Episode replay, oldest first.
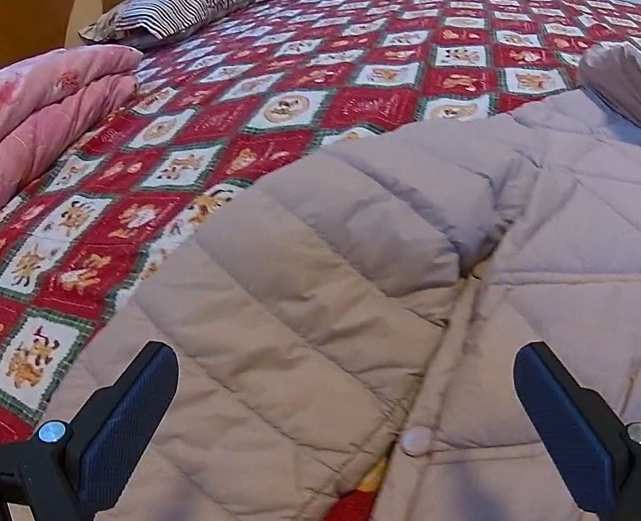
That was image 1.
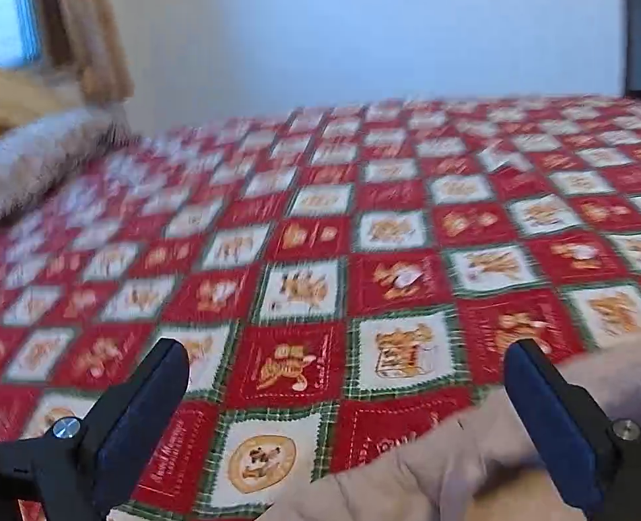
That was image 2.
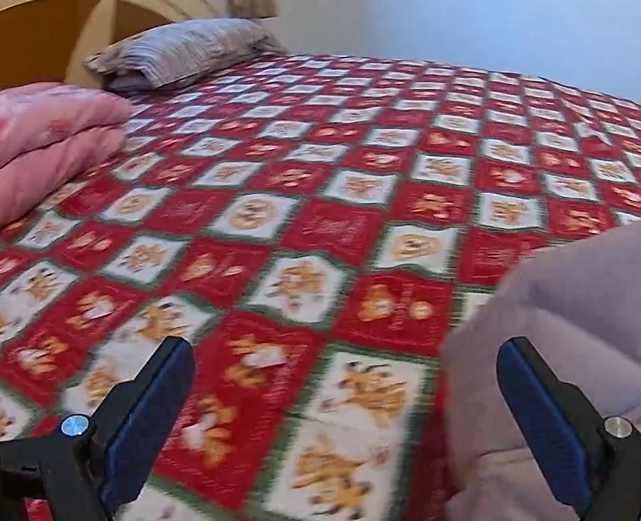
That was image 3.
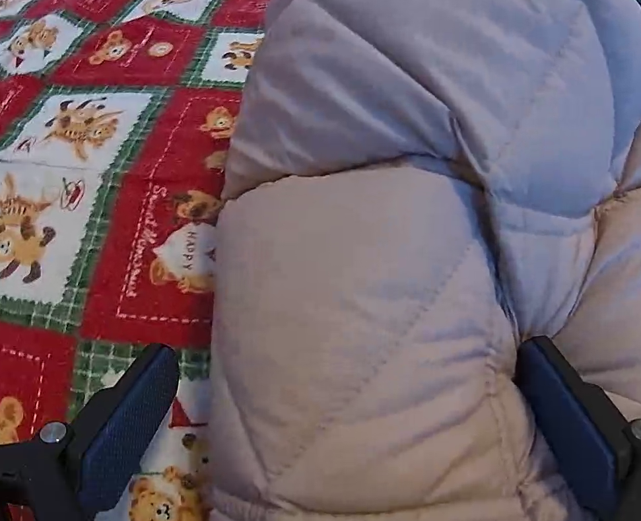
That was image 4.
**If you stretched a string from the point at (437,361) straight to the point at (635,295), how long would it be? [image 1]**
4.3 inches.

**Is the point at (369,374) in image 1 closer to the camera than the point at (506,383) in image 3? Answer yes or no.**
No.

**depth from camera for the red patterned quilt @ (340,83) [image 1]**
18.6 inches.

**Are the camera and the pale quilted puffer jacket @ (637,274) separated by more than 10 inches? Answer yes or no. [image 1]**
No.

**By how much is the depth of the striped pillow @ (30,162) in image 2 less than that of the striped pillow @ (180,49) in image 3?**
6.9 inches.

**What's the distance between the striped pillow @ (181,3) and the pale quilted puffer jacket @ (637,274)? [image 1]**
46.3 inches.

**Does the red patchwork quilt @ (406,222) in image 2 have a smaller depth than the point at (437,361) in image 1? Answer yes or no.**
No.

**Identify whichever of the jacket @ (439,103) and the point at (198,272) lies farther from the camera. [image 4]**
The point at (198,272).

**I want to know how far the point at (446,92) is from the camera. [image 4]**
3.5 inches.

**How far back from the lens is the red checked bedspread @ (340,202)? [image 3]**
19.1 inches.

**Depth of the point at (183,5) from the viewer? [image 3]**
49.1 inches.

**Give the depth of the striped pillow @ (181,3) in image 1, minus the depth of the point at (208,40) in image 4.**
26.0 inches.

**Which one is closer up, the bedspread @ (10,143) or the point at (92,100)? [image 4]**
The bedspread @ (10,143).

